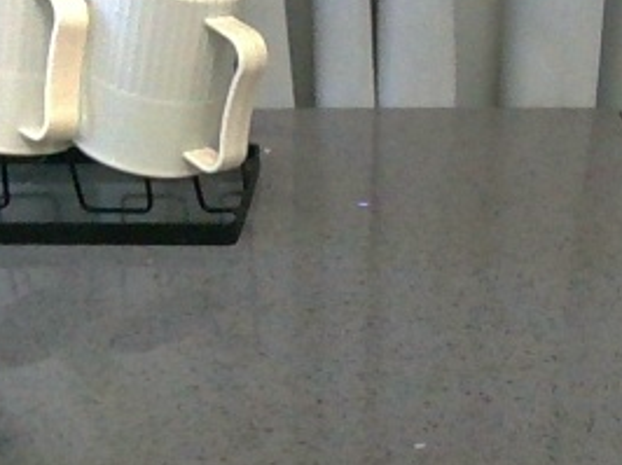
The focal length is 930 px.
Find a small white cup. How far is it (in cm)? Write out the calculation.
Pixel: (176, 66)
Edges: (87, 55), (265, 65)
Apparent span = √((265 - 87)² + (65 - 55)²) = 178 px
Physical span ≈ 8.5 cm
Distance from the camera = focal length · physical span / apparent span = 930 · 8.5 / 178 = 44.4 cm
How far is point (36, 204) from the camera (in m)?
0.555
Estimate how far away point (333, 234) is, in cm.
52.0
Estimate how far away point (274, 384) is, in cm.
39.3
